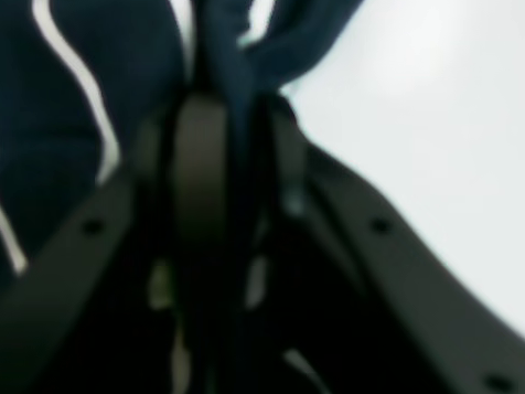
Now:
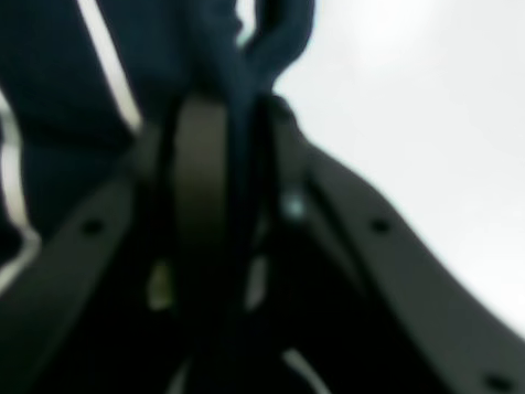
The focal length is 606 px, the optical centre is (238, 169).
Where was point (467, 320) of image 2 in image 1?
on the gripper
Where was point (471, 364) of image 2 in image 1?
on the gripper
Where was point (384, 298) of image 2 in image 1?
on the gripper
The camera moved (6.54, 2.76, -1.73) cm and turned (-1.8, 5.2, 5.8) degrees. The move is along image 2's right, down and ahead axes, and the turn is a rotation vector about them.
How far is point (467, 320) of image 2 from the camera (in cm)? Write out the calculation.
Match in image 1: it moves with the camera, so can't triangulate
Depth by eye ≈ 6.6 cm
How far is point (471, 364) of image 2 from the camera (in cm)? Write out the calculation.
Match in image 1: it moves with the camera, so can't triangulate
Depth by eye ≈ 6.0 cm
